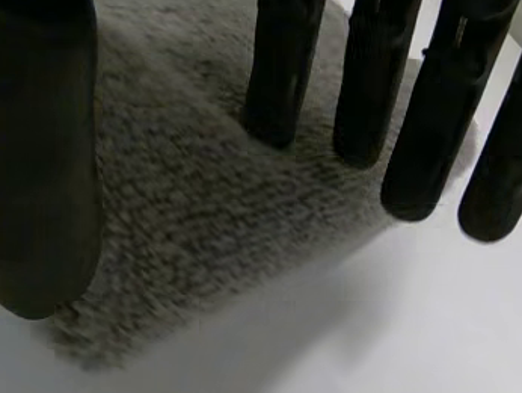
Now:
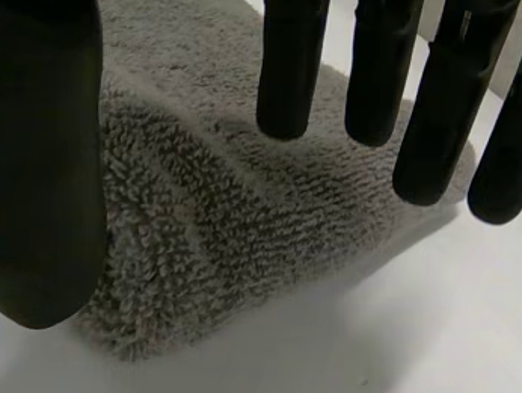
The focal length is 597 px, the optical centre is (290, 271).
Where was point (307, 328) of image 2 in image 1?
[268, 336]
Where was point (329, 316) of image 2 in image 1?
[295, 321]
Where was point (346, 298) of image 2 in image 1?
[316, 299]
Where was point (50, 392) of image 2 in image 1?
out of view
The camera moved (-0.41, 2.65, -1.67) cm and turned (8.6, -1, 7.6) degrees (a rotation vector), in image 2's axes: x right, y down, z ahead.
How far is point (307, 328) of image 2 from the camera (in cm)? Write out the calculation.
Match in image 1: (268, 336)
Lens distortion: small
Corrected for the turn = (268, 336) rotated by (-8.6, 1, -7.6) degrees = (293, 430)
Disparity in y = 430 − 328 = 102 px
Pixels from centre = 430 − 271 = 159 px
Depth = (focal length × move down − pixels from centre × move ahead) ÷ disparity = (597 × 2.65 − 159 × (-1.67)) ÷ 102 = (1582.05 − (-265.53)) ÷ 102 = 1847.58 ÷ 102 = 18.1 cm
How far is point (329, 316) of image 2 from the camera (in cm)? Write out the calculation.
Match in image 1: (295, 321)
Lens distortion: small
Corrected for the turn = (295, 321) rotated by (-8.6, 1, -7.6) degrees = (318, 411)
Disparity in y = 411 − 316 = 95 px
Pixels from centre = 411 − 271 = 140 px
Depth = (focal length × move down − pixels from centre × move ahead) ÷ disparity = (597 × 2.65 − 140 × (-1.67)) ÷ 95 = (1582.05 − (-233.8)) ÷ 95 = 1815.85 ÷ 95 = 19.1 cm
